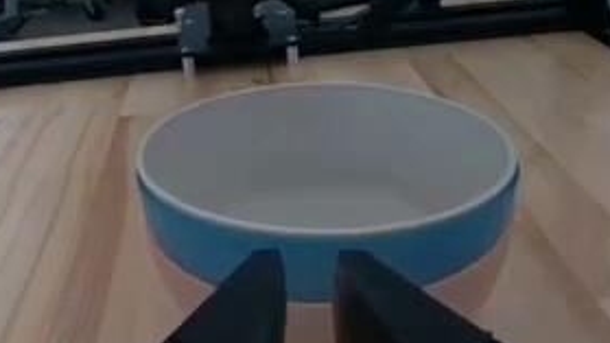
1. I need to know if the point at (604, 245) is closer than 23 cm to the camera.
No.
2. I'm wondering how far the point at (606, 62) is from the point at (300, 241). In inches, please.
Around 19.8 in.
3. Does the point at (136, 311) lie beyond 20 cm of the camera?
Yes.
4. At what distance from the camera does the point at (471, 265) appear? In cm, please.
Around 27.8 cm.
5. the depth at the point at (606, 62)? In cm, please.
Around 65.6 cm.
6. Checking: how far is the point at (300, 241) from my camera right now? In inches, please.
Around 9.9 in.
